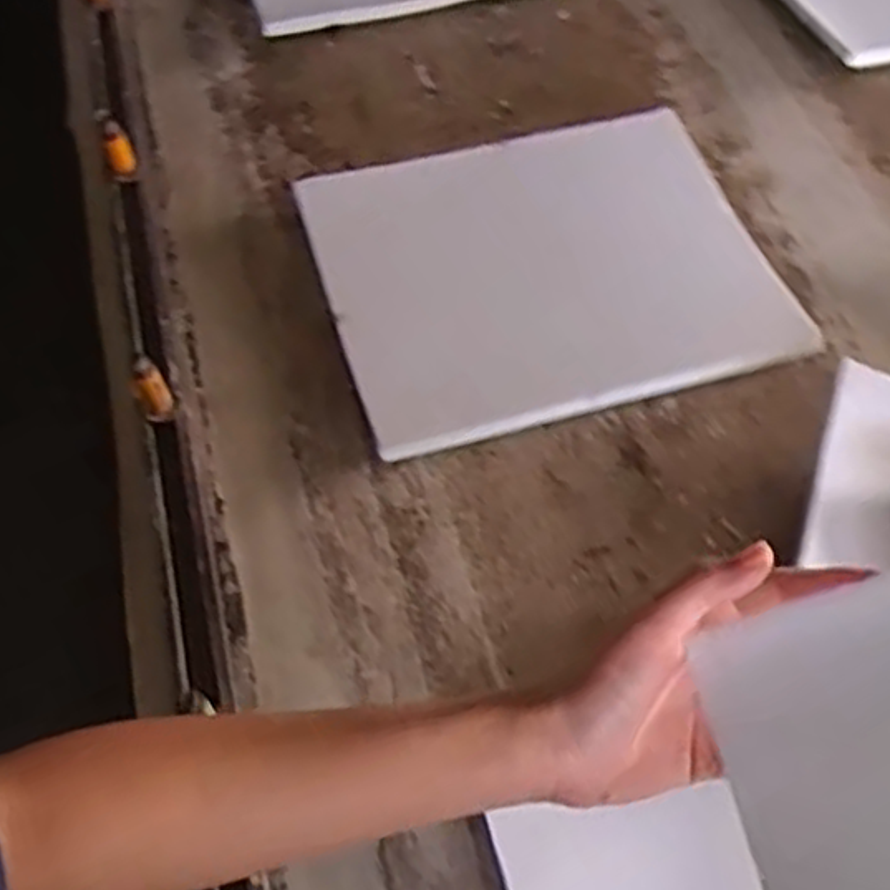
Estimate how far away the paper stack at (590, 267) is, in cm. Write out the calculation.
Edge pixels: (339, 343), (754, 240)
True size ≈ 26.9 cm
Size in the image = √((754 − 339)² + (343 − 240)²) = 428 px
Focal length ≈ 1030 px
Distance = focal length × true size ÷ size in the image = 1030 × 26.9 ÷ 428 = 64.7 cm
